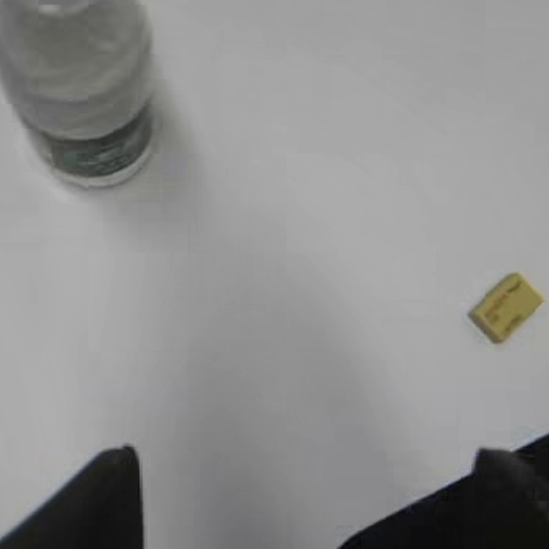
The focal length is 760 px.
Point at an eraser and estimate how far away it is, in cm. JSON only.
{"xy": [506, 306], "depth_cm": 38.6}
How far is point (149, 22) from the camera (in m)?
0.385
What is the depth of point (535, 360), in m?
0.394
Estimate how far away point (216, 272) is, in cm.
37.7
